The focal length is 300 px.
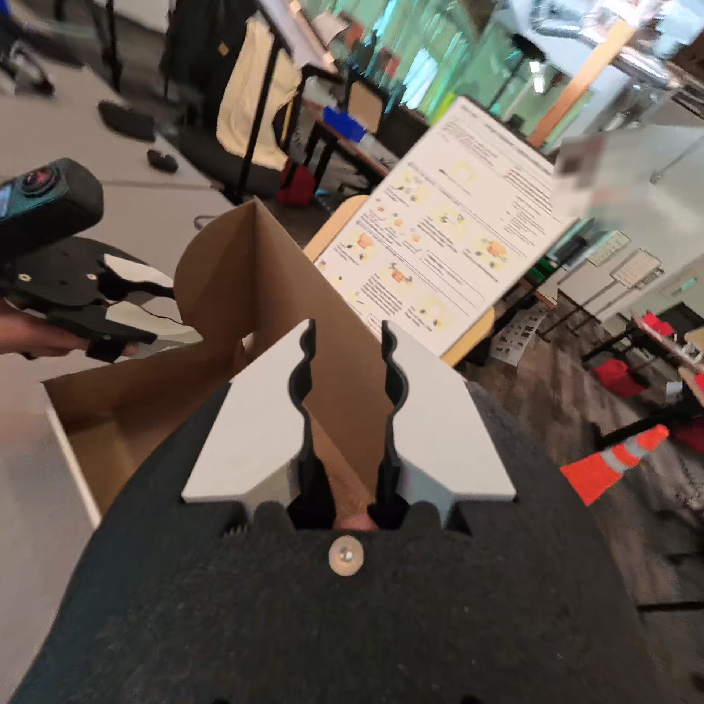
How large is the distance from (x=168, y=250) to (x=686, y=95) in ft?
20.21

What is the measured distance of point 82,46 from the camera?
8.173 ft

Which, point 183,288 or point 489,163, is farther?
point 489,163

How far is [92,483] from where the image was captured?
350 millimetres

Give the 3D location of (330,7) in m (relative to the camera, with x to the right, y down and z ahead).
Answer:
(-0.345, -5.535, 4.746)

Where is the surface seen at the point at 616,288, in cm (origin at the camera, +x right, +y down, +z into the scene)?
(431.6, -103.3, 482.5)

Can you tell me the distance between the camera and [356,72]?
7.594 ft

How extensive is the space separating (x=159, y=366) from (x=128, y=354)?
0.424 ft

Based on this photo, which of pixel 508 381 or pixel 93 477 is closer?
pixel 93 477

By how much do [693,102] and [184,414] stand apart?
6356 mm

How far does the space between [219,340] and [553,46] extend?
6.53m

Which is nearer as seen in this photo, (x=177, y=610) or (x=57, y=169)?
(x=177, y=610)

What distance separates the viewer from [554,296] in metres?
2.12

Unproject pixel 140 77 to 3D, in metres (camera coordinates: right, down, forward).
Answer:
(-2.038, -2.637, 2.842)

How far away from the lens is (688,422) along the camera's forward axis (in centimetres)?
341.4

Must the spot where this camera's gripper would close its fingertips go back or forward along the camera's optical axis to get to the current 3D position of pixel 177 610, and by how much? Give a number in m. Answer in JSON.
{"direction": "back", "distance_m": 0.109}

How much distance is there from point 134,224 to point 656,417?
3.19 m

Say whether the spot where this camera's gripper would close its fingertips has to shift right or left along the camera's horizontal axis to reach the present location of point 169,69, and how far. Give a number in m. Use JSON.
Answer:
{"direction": "left", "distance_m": 1.420}

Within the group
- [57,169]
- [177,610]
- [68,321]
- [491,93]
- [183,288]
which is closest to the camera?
[177,610]

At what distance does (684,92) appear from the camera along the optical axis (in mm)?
3542

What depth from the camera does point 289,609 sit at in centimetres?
4.3

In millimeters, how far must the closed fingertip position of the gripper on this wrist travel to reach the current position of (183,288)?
237

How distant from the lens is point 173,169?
33.66 inches

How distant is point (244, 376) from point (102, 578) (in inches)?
2.18

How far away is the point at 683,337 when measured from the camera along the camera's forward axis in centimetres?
338.8

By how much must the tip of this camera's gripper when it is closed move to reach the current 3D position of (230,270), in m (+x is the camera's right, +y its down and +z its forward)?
(-0.137, -0.078, 0.183)

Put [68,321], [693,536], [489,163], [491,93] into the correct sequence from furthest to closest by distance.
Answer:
[491,93] → [693,536] → [489,163] → [68,321]
